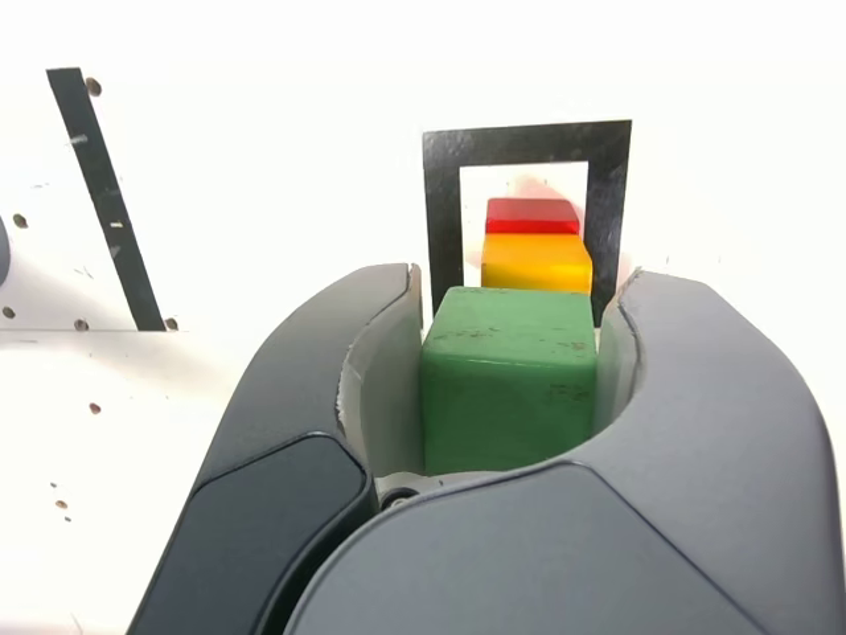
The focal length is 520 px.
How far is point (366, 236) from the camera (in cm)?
27.6
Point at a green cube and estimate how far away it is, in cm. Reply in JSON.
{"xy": [509, 417], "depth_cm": 11.6}
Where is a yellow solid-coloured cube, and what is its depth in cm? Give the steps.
Pixel: (518, 261)
Opposite edges: (483, 257), (591, 265)
Span in pixels = √((591 - 483)² + (265 - 257)²) = 108 px
Actual span ≈ 4.0 cm
Depth = focal length · actual span / span in pixels = 520 · 4.0 / 108 = 19.3 cm
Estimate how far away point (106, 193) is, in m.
0.288
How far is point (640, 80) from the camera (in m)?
0.226
